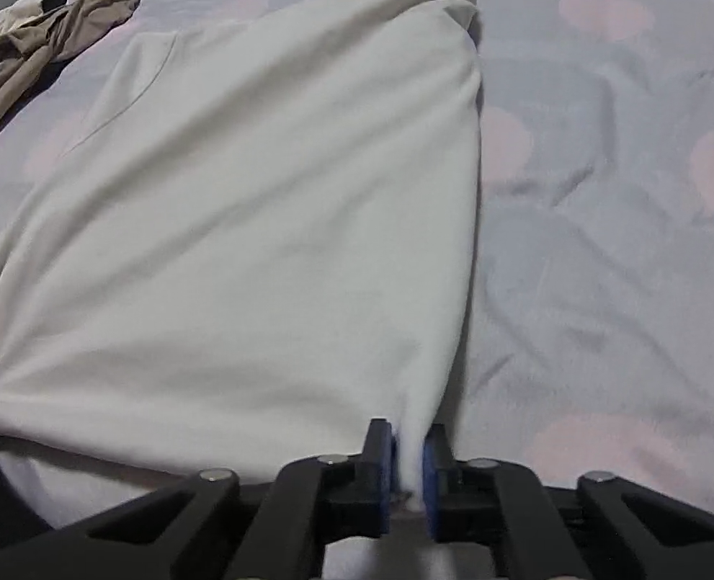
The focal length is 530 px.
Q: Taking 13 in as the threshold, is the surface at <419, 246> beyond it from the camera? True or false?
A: False.
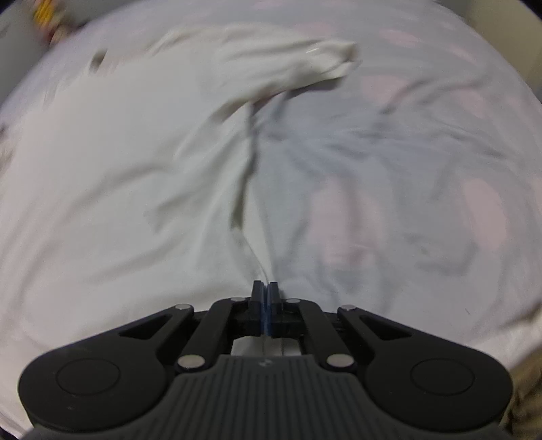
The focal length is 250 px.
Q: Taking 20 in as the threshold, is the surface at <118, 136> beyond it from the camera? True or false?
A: False.
